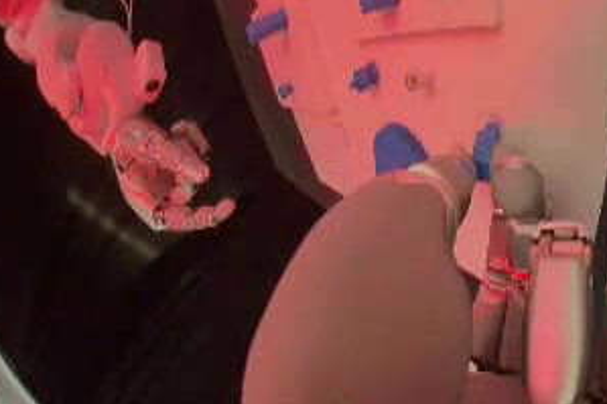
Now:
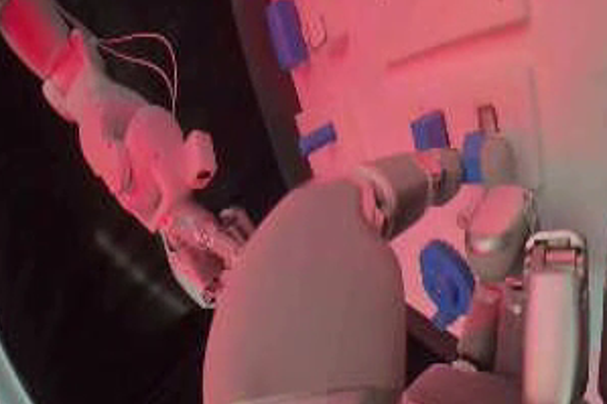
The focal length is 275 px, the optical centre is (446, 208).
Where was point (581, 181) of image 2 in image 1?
[547, 10]
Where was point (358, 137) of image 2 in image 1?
[306, 11]
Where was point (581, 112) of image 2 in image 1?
out of view
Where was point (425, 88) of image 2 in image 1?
out of view
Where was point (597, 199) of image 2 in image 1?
[568, 33]
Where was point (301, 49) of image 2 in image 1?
out of view
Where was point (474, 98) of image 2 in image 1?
out of view
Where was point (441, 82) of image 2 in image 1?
out of view
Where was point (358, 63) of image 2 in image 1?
out of view
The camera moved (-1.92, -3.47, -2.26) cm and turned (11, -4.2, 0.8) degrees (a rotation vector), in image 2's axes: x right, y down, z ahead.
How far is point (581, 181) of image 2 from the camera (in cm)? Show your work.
Same point in image 1: (547, 10)
Lens distortion: too large to triangulate
Depth by eye: about 12.5 cm
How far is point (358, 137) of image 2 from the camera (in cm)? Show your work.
Same point in image 1: (306, 11)
Lens distortion: too large to triangulate
Depth by eye: about 24.2 cm
